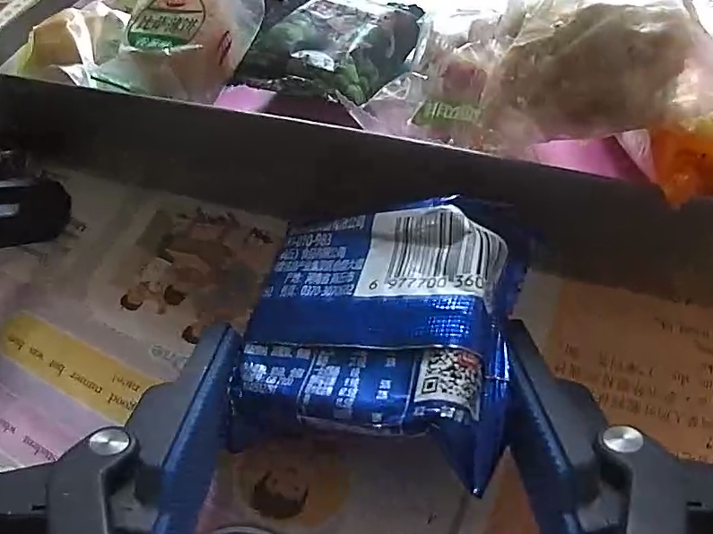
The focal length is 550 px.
What is the true length of the barcode at (430, 250), not its size in pixels, in inches? Roughly is fine.
Answer:
Maybe 1 inch.
